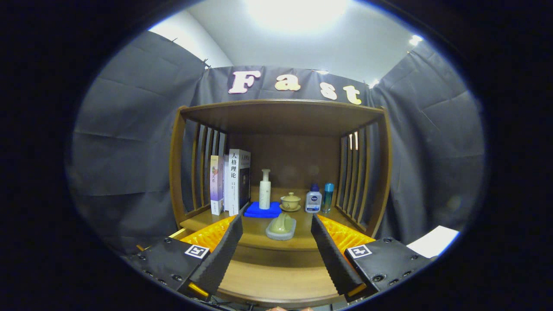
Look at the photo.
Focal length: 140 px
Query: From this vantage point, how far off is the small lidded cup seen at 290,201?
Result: about 51.5 centimetres
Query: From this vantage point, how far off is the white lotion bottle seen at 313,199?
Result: about 51.4 centimetres
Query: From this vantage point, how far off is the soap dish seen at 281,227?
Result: about 32.5 centimetres
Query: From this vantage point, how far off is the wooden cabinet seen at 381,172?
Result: about 27.8 centimetres
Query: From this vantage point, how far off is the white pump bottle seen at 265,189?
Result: about 51.6 centimetres
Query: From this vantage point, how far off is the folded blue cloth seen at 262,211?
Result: about 46.2 centimetres
